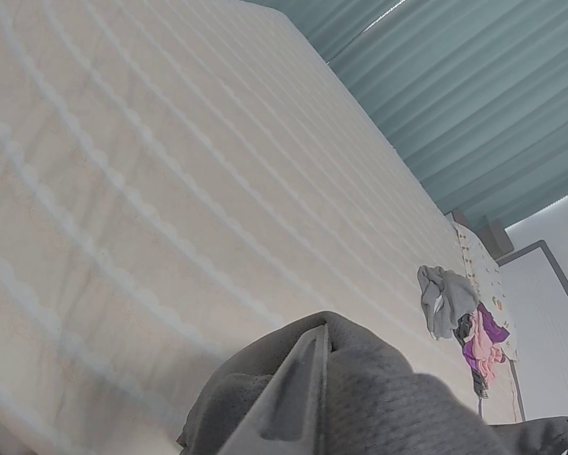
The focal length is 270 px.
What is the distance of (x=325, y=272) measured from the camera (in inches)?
18.49

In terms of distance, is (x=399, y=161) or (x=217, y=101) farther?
(x=399, y=161)

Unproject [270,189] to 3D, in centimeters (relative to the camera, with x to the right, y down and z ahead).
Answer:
(-2.3, -6.4, 46.9)

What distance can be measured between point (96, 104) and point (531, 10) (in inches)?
74.96

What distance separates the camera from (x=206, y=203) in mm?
368

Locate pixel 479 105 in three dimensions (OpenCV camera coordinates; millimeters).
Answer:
(1129, -703, 1248)

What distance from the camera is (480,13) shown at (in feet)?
3.12

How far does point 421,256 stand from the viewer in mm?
829

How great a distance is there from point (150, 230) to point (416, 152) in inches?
66.14

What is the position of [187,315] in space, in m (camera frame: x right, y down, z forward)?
(-0.103, 0.092, 0.286)

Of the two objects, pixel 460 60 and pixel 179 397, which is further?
pixel 460 60

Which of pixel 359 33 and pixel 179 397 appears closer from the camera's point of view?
pixel 179 397

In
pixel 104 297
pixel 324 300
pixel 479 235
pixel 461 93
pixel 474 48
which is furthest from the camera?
pixel 479 235

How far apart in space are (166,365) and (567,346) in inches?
61.28

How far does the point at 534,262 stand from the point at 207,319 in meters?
1.82

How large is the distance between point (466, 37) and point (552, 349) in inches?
66.66

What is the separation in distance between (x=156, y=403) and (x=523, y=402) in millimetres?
1449

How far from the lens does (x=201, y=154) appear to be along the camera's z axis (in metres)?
0.40

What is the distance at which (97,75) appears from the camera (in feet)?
1.03

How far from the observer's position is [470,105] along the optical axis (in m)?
1.27

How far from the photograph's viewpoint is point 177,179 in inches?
13.81

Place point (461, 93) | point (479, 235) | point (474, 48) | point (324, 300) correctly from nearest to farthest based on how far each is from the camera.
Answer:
1. point (324, 300)
2. point (474, 48)
3. point (461, 93)
4. point (479, 235)

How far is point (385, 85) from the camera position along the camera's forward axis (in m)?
1.41
